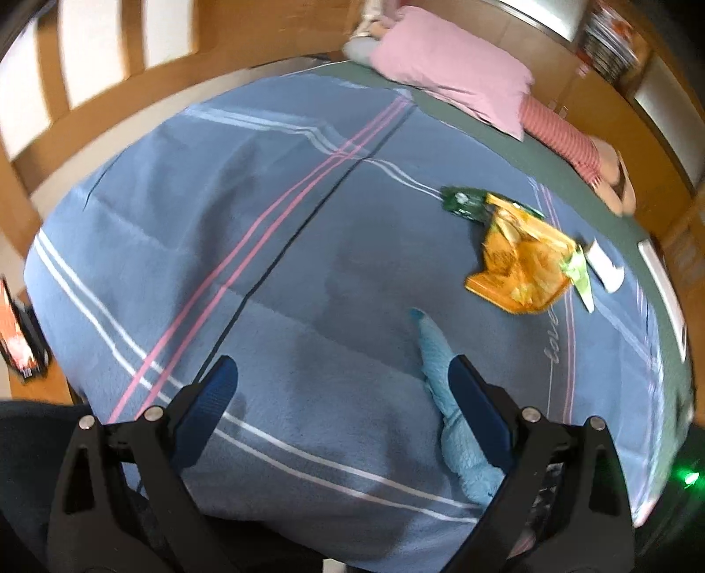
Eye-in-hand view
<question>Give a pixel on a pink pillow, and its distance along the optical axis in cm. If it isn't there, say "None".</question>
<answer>(458, 84), 53.3 cm</answer>
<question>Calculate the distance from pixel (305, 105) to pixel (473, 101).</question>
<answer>~48.4 cm</answer>
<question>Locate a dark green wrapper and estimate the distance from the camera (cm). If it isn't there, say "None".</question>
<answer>(465, 203), 28.1 cm</answer>
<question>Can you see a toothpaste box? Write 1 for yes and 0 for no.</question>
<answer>0</answer>
